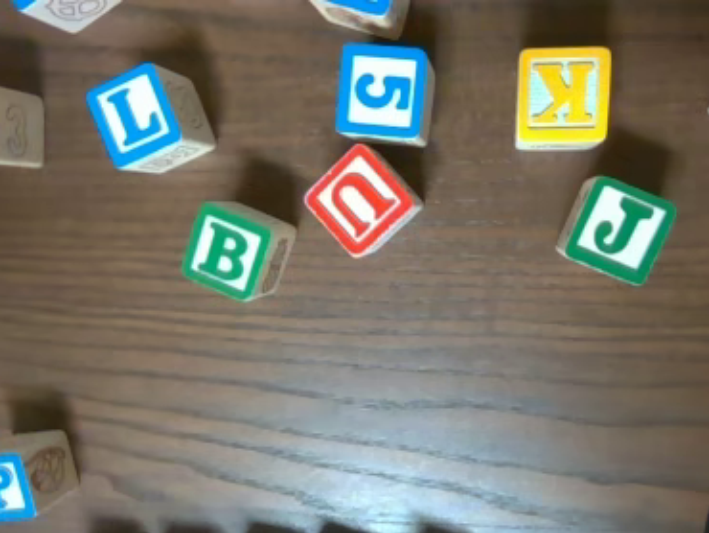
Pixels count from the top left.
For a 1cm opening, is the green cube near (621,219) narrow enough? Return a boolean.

false

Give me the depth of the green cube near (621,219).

It's about 8.4in away.

